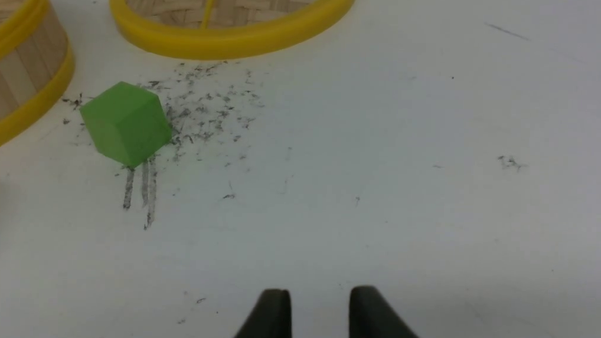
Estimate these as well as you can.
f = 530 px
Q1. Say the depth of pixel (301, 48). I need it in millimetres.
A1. 416 mm

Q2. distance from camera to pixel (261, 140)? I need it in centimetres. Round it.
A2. 33 cm

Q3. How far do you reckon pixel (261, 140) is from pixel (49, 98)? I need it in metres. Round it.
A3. 0.16 m

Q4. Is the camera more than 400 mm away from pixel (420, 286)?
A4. nope

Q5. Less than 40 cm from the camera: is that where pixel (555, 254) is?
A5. yep

